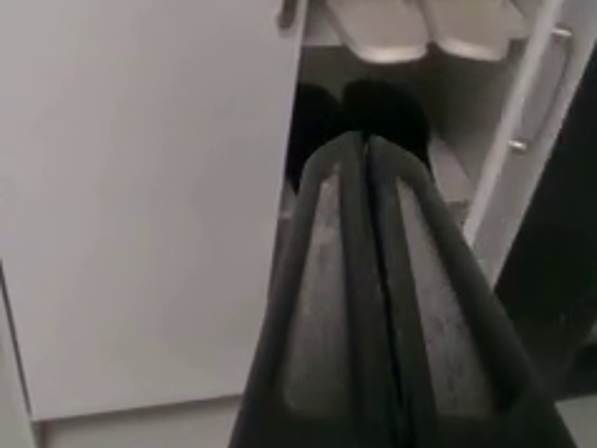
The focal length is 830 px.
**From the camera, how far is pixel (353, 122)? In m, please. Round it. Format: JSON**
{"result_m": 0.87}

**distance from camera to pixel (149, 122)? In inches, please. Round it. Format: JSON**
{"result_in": 23}

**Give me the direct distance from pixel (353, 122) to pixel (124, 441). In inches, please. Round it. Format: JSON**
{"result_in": 18}

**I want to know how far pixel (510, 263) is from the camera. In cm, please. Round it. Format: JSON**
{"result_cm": 109}

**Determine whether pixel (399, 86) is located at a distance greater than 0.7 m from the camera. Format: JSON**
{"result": true}

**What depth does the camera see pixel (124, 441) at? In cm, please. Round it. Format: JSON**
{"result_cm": 95}

